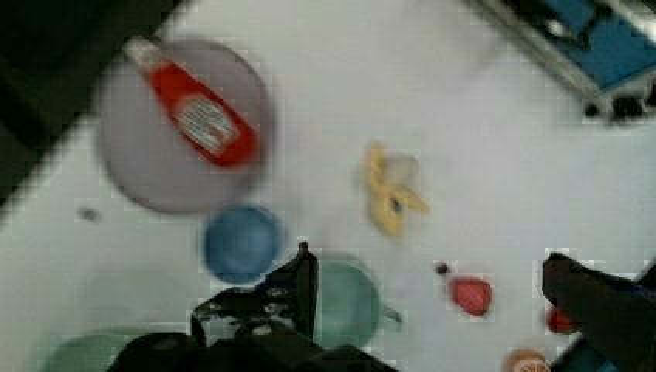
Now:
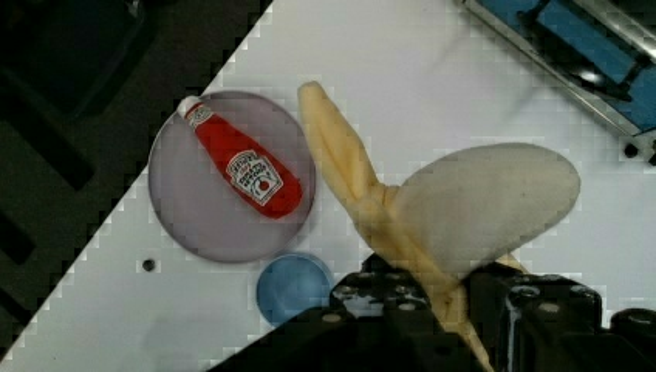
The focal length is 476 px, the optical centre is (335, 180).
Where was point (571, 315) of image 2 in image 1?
on the gripper
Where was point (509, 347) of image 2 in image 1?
on the gripper
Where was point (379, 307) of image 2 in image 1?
on the gripper
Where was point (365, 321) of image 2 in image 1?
on the gripper
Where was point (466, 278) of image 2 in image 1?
moved
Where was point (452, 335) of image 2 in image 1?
on the gripper
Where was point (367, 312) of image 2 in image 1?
on the gripper
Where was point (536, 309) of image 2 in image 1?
on the gripper
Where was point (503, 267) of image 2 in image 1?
on the gripper
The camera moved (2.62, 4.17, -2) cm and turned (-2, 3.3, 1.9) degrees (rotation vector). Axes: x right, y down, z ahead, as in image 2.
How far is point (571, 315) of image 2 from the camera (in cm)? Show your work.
In image 1: it moves with the camera, so can't triangulate
Depth: about 11.0 cm
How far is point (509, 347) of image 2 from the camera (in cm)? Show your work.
In image 1: it moves with the camera, so can't triangulate
Depth: about 12.5 cm
